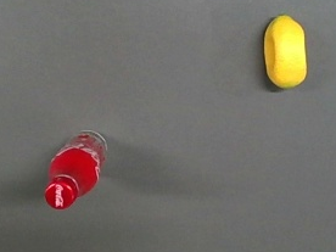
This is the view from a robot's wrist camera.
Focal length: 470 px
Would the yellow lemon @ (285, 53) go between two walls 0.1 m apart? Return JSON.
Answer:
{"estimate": true}
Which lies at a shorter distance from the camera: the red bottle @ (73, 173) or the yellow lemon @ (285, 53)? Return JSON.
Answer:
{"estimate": "red bottle"}
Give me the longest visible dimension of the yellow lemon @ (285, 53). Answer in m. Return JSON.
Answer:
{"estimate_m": 0.086}
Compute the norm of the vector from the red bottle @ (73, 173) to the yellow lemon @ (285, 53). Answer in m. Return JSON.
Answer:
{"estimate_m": 0.276}
